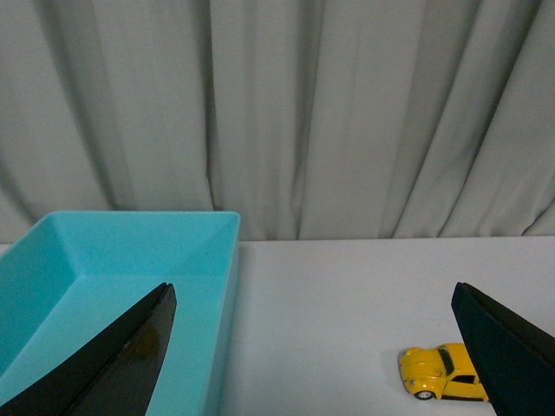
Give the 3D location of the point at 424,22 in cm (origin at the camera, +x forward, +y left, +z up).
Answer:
(37.6, -16.2, 20.9)

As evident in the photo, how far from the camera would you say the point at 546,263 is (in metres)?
0.50

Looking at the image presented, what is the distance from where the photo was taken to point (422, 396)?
325 millimetres

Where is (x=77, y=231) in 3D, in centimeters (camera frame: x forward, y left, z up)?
(43.2, 25.1, -2.4)

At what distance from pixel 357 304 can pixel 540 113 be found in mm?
319

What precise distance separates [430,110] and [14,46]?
477 millimetres

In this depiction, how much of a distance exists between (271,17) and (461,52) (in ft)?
0.71

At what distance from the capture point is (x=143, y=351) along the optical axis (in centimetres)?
8.0

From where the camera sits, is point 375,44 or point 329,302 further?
point 329,302

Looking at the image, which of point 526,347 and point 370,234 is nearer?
point 526,347

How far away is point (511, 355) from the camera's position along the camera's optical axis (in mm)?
78

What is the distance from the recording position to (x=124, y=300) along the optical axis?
431 mm

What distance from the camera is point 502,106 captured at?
413mm

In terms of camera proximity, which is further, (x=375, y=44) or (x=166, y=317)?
(x=375, y=44)

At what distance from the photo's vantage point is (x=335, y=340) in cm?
38.8

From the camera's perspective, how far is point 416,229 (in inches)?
21.19

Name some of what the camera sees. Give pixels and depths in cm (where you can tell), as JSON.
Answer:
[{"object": "yellow beetle toy", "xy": [440, 373]}, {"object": "turquoise box", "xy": [104, 260]}, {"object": "white table", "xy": [338, 347], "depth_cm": 37.9}]

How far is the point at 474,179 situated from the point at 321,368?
330 mm
